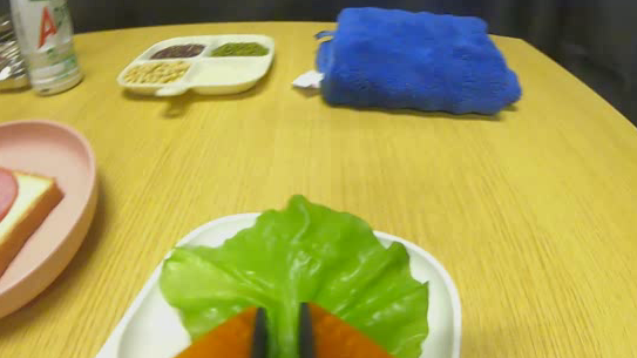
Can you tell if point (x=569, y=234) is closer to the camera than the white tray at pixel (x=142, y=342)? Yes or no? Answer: no
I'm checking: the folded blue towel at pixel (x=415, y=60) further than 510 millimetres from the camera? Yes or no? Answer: no
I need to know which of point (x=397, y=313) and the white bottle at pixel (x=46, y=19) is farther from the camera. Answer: white bottle at pixel (x=46, y=19)
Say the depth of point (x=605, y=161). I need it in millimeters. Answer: 279
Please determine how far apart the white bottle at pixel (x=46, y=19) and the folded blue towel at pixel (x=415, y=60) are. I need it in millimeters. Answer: 401
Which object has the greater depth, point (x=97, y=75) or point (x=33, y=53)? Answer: point (x=97, y=75)
